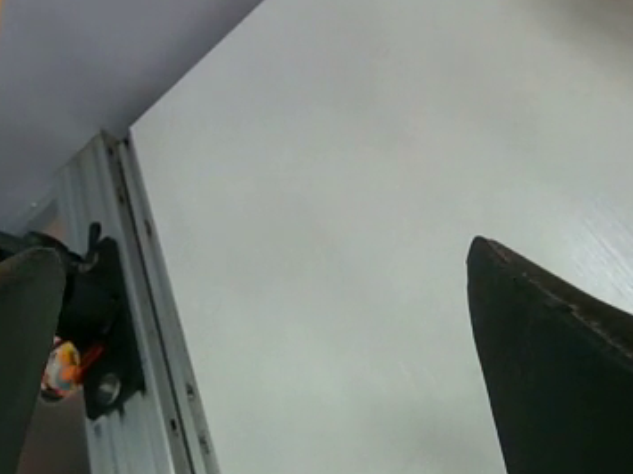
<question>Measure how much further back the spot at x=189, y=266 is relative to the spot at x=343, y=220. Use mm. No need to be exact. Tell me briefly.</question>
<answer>About 91 millimeters.</answer>
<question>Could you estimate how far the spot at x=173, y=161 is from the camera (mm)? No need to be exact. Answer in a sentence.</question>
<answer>The camera is 767 millimeters from the spot at x=173, y=161.</answer>
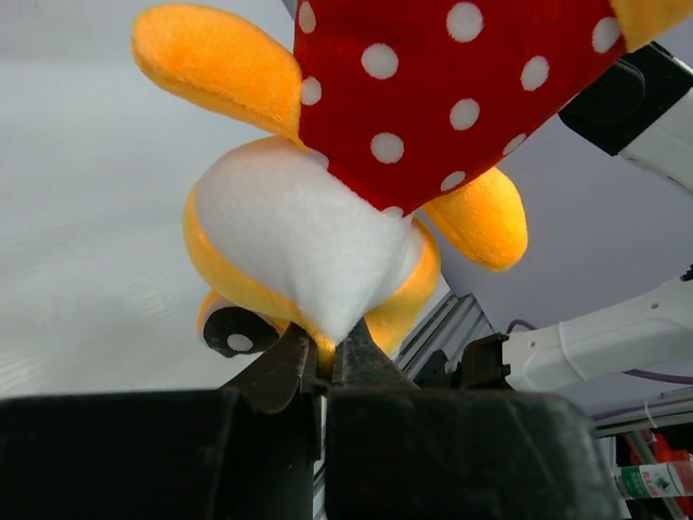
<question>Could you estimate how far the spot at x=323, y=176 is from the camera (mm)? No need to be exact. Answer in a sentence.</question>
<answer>The camera is 109 millimeters from the spot at x=323, y=176.</answer>
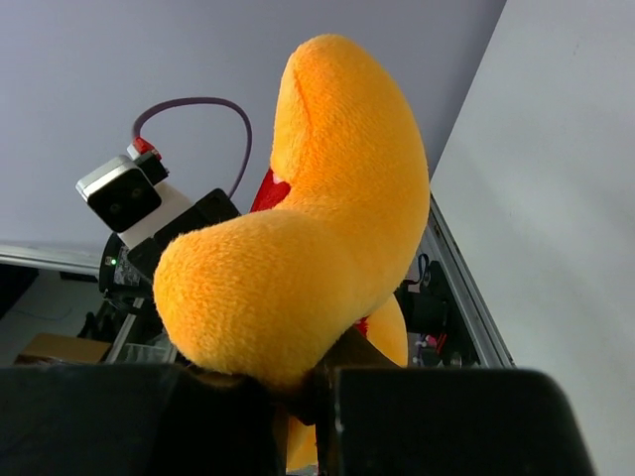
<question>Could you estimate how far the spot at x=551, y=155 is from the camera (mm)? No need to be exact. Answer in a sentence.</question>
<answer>The camera is 420 millimeters from the spot at x=551, y=155.</answer>
